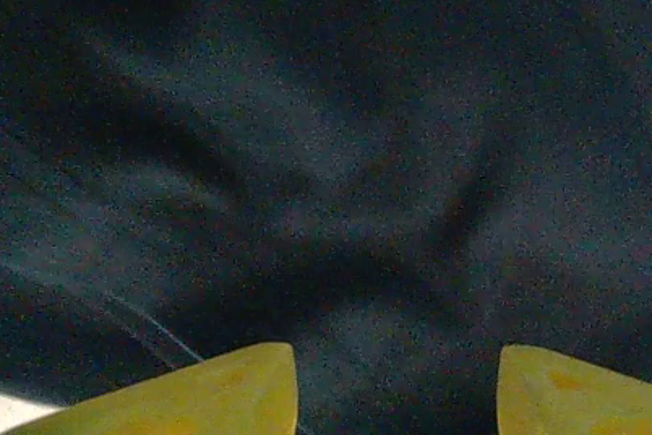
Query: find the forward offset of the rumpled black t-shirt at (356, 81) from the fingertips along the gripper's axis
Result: 8.4 cm
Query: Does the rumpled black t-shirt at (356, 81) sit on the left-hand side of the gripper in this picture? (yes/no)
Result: yes
